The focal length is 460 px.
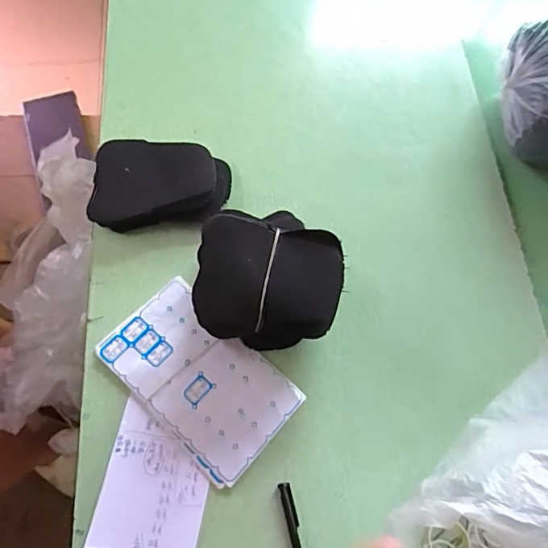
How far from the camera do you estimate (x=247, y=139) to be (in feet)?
2.027

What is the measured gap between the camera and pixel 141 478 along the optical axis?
0.465 metres

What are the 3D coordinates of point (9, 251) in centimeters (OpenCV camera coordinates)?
(-69.5, -5.8, 121.8)

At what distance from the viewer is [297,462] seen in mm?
477

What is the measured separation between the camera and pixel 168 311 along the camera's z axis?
525mm

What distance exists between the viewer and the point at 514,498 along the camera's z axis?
31.9cm

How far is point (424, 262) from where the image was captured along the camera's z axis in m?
0.573

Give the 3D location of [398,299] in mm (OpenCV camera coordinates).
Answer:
(149, 30, 554)

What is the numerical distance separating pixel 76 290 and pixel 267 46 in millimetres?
461

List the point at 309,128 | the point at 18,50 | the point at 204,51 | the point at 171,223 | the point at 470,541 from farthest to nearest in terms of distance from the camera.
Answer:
the point at 18,50
the point at 204,51
the point at 309,128
the point at 171,223
the point at 470,541

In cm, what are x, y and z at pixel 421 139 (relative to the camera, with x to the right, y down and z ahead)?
(19.7, -17.9, 61.8)

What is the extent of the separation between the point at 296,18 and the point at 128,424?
62.9 cm

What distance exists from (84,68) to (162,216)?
3.929 ft

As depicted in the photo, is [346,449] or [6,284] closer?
[346,449]

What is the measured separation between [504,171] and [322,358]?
34.8 cm

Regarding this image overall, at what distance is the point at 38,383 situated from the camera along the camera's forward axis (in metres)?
0.595

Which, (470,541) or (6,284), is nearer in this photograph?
(470,541)

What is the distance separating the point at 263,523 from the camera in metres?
0.452

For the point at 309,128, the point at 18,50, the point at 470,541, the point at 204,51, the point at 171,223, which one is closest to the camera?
the point at 470,541

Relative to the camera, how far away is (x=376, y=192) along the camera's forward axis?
595mm

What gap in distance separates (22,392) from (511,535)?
1.803 feet

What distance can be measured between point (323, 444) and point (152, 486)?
178mm

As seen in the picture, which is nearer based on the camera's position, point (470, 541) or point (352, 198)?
point (470, 541)
